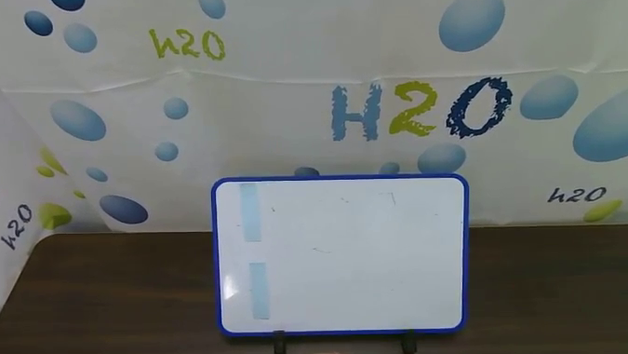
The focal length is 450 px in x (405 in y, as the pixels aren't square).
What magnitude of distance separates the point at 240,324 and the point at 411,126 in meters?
0.328

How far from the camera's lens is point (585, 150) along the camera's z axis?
0.562 meters

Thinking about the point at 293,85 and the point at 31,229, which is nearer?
the point at 293,85

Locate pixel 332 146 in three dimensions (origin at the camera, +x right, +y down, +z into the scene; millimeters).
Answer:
(22, -41, 553)

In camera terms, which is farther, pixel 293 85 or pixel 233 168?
pixel 233 168

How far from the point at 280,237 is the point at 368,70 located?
224 millimetres

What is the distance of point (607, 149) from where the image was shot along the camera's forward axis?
1.847 feet

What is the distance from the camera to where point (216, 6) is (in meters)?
0.427

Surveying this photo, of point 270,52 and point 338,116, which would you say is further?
point 338,116

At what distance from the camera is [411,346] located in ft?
1.704

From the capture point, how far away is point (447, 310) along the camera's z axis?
1.700ft

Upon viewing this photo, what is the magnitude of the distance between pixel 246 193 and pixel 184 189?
12.1 centimetres

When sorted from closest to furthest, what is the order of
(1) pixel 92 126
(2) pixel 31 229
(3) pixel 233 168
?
1. (1) pixel 92 126
2. (3) pixel 233 168
3. (2) pixel 31 229

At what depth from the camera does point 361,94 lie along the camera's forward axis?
487mm

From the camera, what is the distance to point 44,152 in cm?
57.6

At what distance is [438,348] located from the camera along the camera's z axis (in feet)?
1.728

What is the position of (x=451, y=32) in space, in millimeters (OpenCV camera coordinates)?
(130, -150, 443)

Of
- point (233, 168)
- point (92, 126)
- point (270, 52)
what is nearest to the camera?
point (270, 52)

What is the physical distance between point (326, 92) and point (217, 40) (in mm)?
126

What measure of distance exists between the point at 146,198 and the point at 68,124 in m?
0.145

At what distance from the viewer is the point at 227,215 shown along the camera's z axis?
0.516m

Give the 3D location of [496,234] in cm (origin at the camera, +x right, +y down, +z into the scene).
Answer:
(26.5, 9.4, 64.9)

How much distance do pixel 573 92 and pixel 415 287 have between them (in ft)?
0.958
